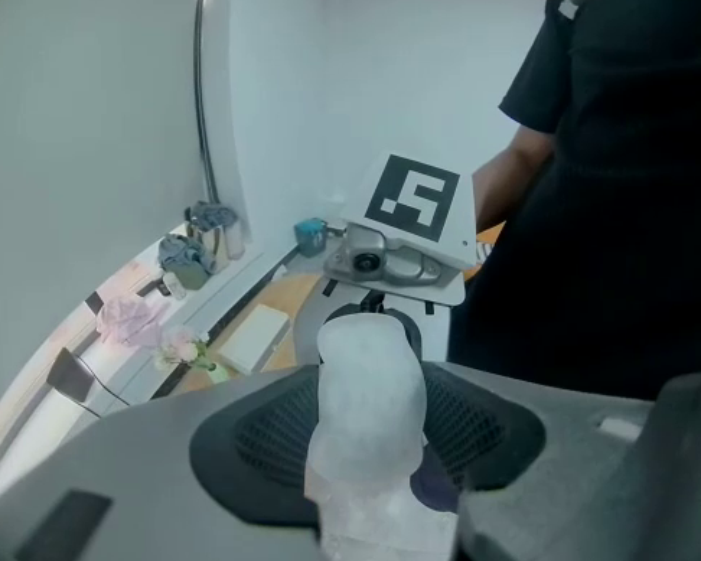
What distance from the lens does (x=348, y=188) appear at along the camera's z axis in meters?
1.999

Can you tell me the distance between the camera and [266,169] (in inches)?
50.78

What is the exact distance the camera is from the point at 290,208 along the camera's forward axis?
1688 mm

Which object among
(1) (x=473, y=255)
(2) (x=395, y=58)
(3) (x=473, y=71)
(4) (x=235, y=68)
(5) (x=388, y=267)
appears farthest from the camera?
(2) (x=395, y=58)

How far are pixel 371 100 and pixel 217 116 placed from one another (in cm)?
120.7

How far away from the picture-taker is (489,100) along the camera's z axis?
1124 millimetres

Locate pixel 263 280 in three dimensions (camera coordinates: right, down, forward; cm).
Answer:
(-66.9, 0.8, 163.4)

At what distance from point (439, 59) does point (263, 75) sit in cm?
128.2

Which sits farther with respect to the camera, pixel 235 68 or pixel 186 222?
pixel 186 222

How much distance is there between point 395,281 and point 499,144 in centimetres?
197.0

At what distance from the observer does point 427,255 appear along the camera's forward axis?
136 millimetres

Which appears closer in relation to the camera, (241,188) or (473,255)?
(473,255)

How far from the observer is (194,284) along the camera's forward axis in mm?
1069

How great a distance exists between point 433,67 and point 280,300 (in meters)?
1.934

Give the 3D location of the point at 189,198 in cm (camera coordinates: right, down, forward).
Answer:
(-98.5, -47.0, 111.4)

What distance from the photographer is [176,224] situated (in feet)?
3.580

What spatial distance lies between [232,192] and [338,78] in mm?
1319

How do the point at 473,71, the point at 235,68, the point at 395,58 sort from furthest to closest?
the point at 395,58
the point at 473,71
the point at 235,68

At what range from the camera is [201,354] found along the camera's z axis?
0.524 metres

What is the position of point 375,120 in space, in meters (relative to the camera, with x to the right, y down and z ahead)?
(0.193, -1.338, 1.527)

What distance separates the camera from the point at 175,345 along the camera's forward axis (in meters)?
0.469

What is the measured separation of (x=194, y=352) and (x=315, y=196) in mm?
1807

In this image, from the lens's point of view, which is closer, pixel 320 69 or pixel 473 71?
pixel 473 71
